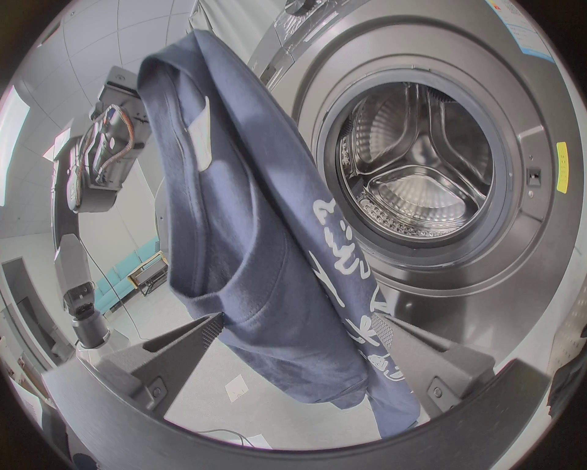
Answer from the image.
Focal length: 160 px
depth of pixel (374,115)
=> Around 37.7 cm
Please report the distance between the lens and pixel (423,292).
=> Around 25.3 cm
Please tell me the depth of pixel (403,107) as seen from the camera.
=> Around 30.8 cm
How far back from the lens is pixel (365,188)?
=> Around 55.8 cm
